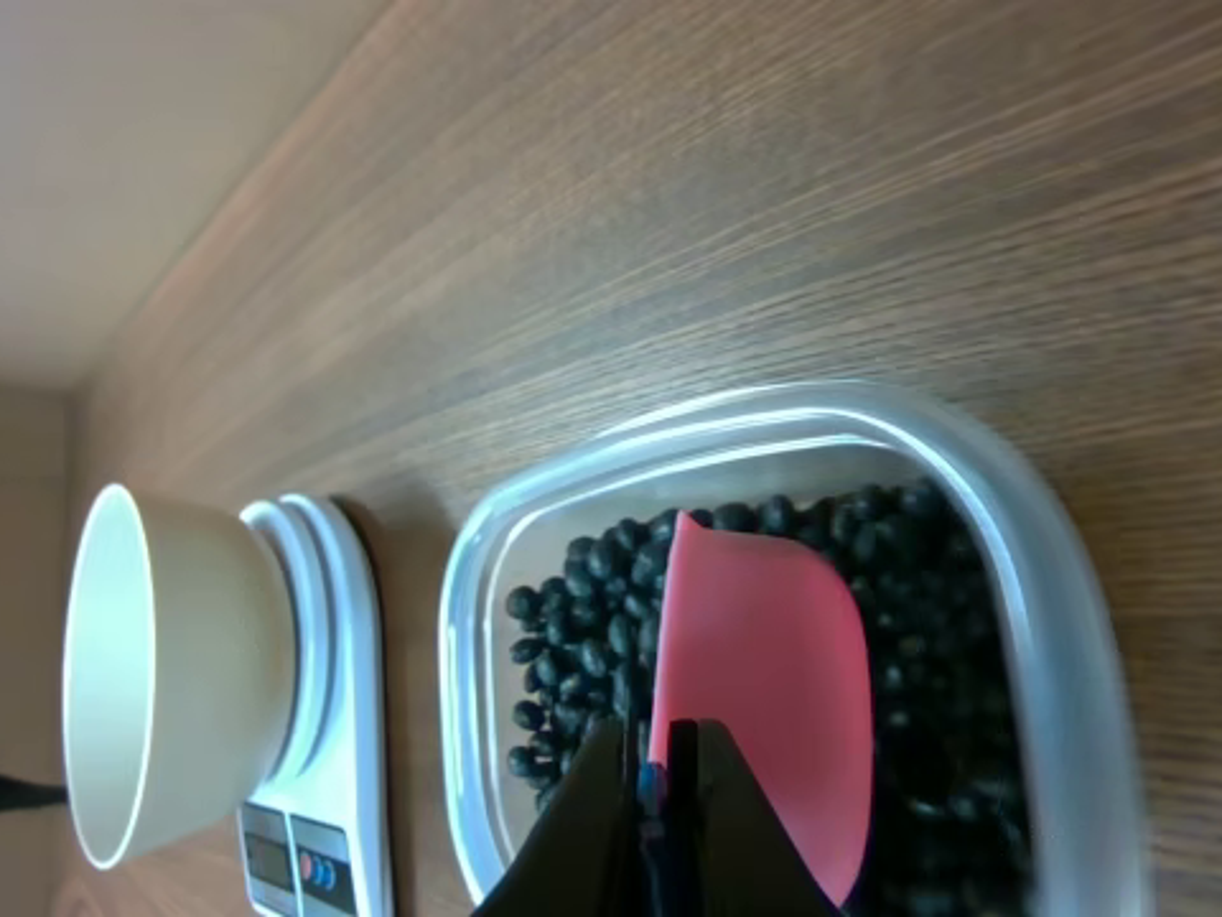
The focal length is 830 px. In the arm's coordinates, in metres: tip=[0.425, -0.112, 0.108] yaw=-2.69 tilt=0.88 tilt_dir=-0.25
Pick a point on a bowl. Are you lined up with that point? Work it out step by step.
Bowl: at (805, 441)
Spot straight below the gripper: (972, 672)
Offset right in the image ≈ -0.015 m
Offset up in the image ≈ 0.043 m
Image right, in the arm's axes = (cos(yaw), sin(yaw)) = (cos(-2.69), sin(-2.69)) = (-0.900, -0.436)
Image up, in the arm's axes = (-sin(yaw), cos(yaw)) = (0.436, -0.900)
Move = offset right × image right + offset up × image up = -0.015 × (-0.900, -0.436) + 0.043 × (0.436, -0.900) = (0.032, -0.032) m
Goal = tip + move = (0.425, -0.112) + (0.032, -0.032) = (0.457, -0.144) m
Distance to move = √(0.032² + (-0.032)²) = 0.045 m
Lined up (within 0.02 m)? 0.045 ≥ 0.02, so no
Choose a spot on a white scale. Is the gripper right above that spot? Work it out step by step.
White scale: at (311, 818)
Spot straight below the gripper: (972, 672)
Offset right in the image ≈ -0.331 m
Offset up in the image ≈ -0.110 m
Image right, in the arm's axes = (cos(yaw), sin(yaw)) = (cos(-2.69), sin(-2.69)) = (-0.900, -0.436)
Image up, in the arm's axes = (-sin(yaw), cos(yaw)) = (0.436, -0.900)
Move = offset right × image right + offset up × image up = -0.331 × (-0.900, -0.436) + (-0.110) × (0.436, -0.900) = (0.250, 0.243) m
Goal = tip + move = (0.425, -0.112) + (0.250, 0.243) = (0.675, 0.131) m
Distance to move = √(0.250² + 0.243²) = 0.349 m
Lined up (within 0.02 m)? 0.349 ≥ 0.02, so no
